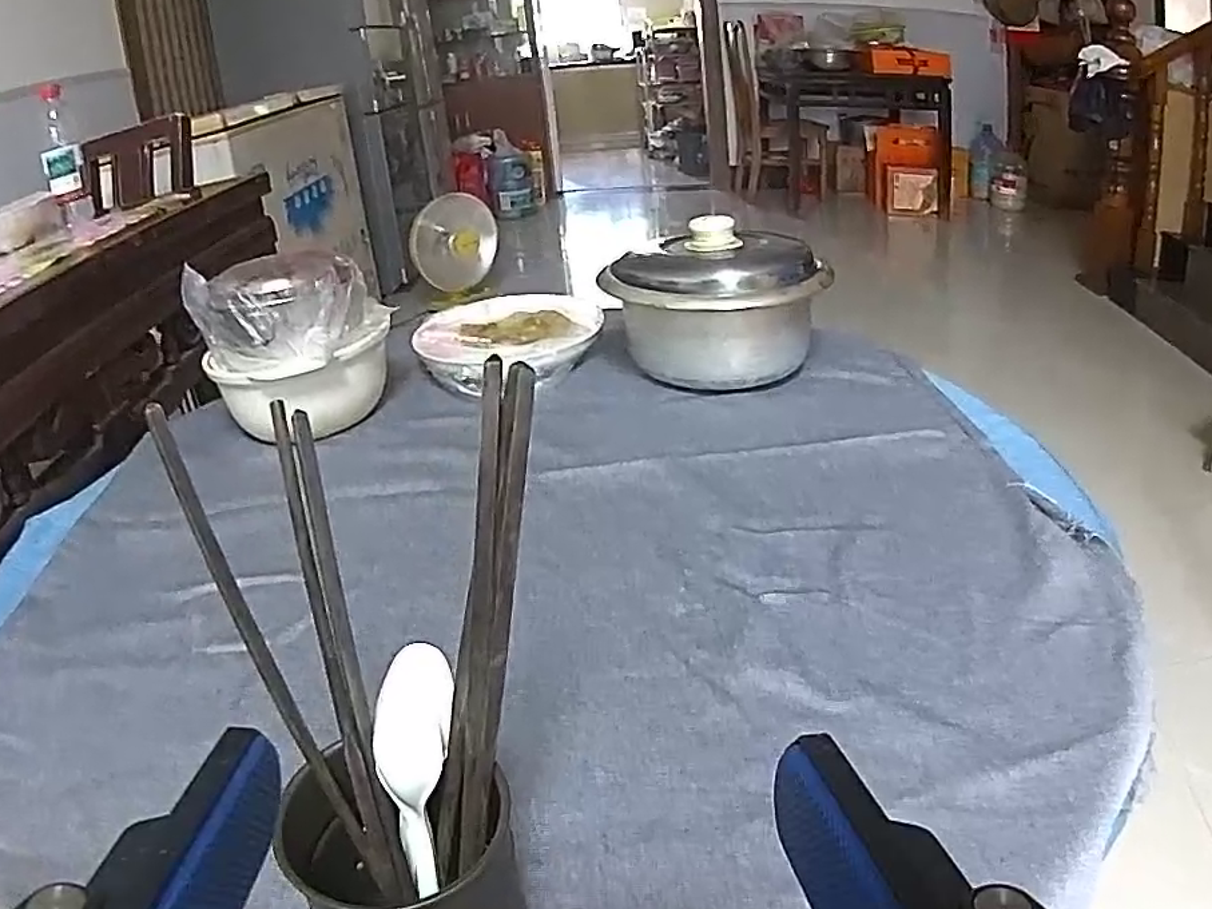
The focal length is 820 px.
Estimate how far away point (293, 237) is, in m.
2.13
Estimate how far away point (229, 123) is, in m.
1.70
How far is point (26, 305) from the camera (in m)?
0.63
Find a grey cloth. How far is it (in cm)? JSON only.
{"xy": [755, 568], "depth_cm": 49.7}
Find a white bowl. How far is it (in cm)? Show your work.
Position in the image: (340, 393)
Endpoints: (226, 403), (385, 366)
Size in pixels = √((385 − 226)² + (403 − 366)²) = 163 px
Actual size ≈ 15.0 cm
Depth = focal length × actual size / size in pixels = 820 × 15.0 / 163 = 75.5 cm
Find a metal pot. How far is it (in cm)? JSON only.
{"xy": [718, 309], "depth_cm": 65.3}
